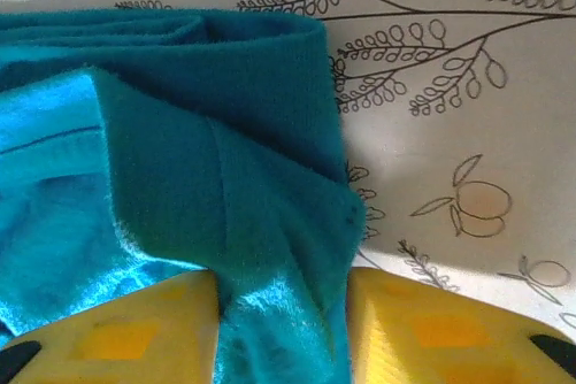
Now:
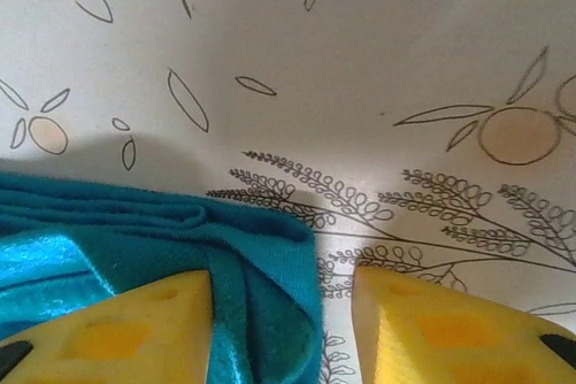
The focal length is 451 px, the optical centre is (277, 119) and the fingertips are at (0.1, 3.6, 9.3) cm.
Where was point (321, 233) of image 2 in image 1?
[325, 21]
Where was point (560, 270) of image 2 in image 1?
out of view
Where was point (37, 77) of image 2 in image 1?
out of view
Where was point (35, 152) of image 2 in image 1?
out of view
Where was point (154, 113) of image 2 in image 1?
out of view
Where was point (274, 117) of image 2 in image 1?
out of view
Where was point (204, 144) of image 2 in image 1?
out of view
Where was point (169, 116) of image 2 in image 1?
out of view
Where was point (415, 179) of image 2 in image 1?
out of view
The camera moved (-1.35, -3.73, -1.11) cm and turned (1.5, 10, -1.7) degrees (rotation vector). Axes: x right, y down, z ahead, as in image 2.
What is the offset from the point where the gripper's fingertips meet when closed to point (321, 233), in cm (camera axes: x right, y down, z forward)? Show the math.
In image 1: (325, 21)
Lens distortion: small
Without the rotation = (325, 21) rotated by (-1.5, -10, 1.7) degrees = (249, 34)
Parallax in y = 34 - 233 = -199 px
Pixels from centre = 34 - 119 = -85 px
Depth = (focal length * move down - pixels from centre * move ahead) / parallax = (451 * (-3.73) - (-85) * (-1.11)) / (-199) = (-1682.23 - 94.35) / (-199) = -1776.58 / (-199) = 8.9 cm
Right of the camera = (x - centre x) * depth / focal length = (321 - 277) * 8.9 / 451 = 0.9 cm
Down from the camera = (y - centre y) * depth / focal length = (233 - 119) * 8.9 / 451 = 2.2 cm
From the fingertips = (right, down, depth) - fingertips = (0.9, 2.2, 8.9) - (0.1, 3.6, 9.3) = (0.8, -1.4, -0.4) cm
If I closed now, would that point be between the fingertips? maybe
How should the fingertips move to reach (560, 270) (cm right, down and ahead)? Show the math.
In image 1: out of view, so can't triangulate
Depth ≈ 8.0 cm
Right of the camera = (x - centre x) * depth / focal length = (560 - 277) * 8.0 / 451 = 5.0 cm
Down from the camera = (y - centre y) * depth / focal length = (270 - 119) * 8.0 / 451 = 2.7 cm
From the fingertips = (right, down, depth) - fingertips = (5.0, 2.7, 8.0) - (0.1, 3.6, 9.3) = (4.9, -0.9, -1.3) cm
If I closed now, would that point be between the fingertips? maybe
